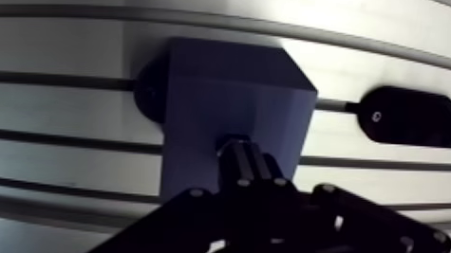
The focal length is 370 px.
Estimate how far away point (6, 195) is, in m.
0.30
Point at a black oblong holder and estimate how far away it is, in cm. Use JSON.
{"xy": [409, 117], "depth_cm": 23.1}
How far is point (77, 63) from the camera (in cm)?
23.7
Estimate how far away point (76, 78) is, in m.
0.25
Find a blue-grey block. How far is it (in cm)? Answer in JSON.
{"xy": [241, 91], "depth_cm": 17.2}
